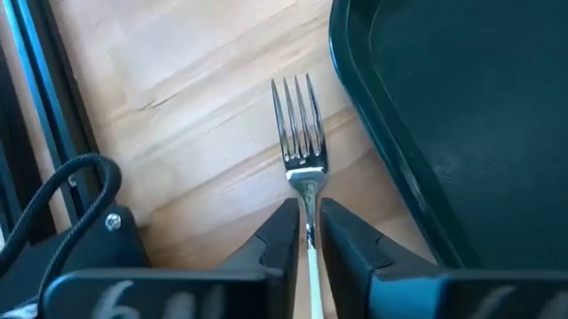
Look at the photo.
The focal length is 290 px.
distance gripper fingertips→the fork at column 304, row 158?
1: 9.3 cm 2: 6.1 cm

2: 6.1 cm

